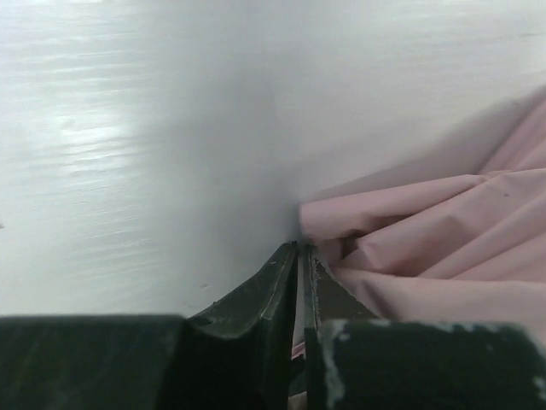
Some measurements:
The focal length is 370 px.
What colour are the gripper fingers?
The gripper fingers are black.
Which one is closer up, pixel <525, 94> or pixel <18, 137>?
pixel <18, 137>
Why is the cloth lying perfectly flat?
The cloth isn't lying flat; it is bunched up in folds.
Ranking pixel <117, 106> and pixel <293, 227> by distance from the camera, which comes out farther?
pixel <293, 227>
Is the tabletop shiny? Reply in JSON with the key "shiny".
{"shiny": true}
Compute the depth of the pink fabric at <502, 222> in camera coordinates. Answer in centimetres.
around 13.6cm
